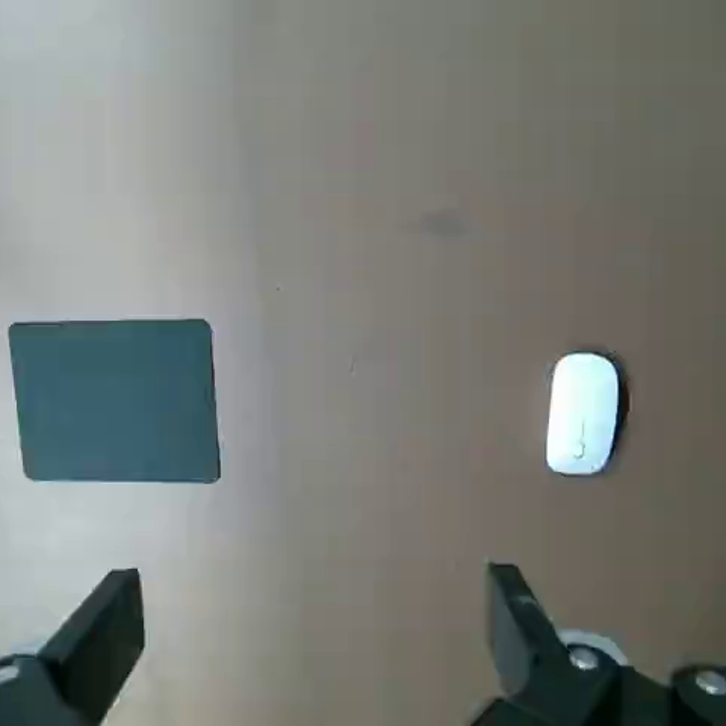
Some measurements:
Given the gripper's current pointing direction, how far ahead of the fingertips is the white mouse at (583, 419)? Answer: Approximately 36.4 centimeters.
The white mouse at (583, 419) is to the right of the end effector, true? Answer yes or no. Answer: Yes.
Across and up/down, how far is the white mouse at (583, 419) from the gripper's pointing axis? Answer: 21.3 centimeters to the right, 3.6 centimeters down.
